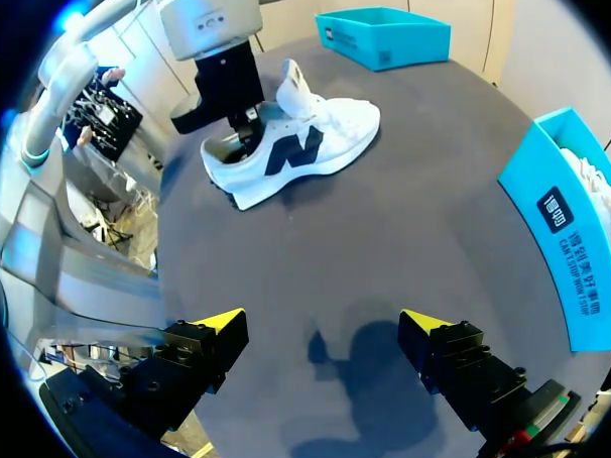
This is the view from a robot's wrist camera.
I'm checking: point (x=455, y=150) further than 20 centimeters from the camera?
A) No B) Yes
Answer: B
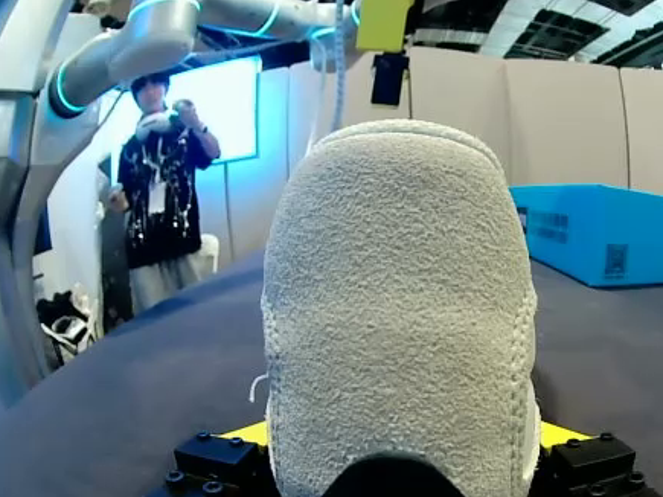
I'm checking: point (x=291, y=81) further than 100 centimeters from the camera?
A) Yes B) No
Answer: A
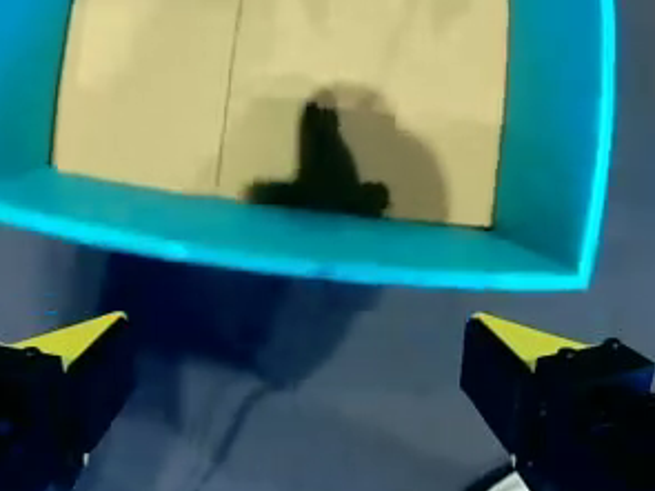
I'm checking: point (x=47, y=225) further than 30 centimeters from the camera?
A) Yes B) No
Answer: B
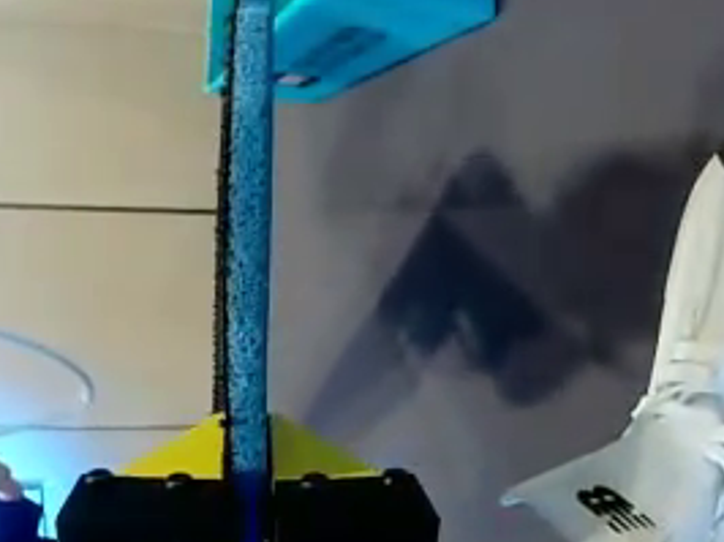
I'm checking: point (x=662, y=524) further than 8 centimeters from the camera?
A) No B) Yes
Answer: B
